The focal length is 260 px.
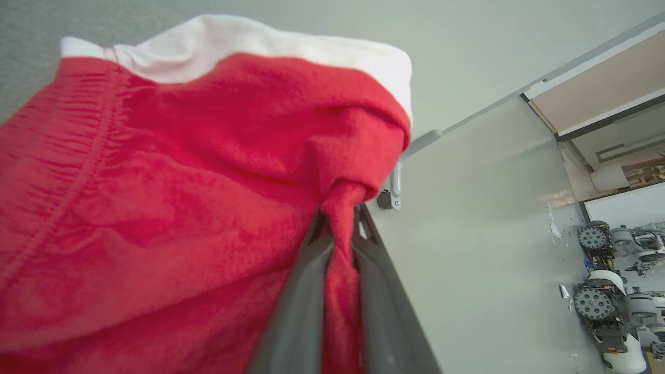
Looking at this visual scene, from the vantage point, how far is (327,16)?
46.5cm

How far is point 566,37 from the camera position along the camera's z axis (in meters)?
0.465

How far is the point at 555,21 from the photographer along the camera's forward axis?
17.55 inches

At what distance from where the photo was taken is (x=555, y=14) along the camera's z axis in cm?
43.6

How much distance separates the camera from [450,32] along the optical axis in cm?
47.6

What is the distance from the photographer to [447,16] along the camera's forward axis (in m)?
0.458

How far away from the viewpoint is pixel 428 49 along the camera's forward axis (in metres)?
0.503

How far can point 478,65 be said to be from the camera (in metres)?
0.519

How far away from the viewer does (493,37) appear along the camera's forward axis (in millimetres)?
480
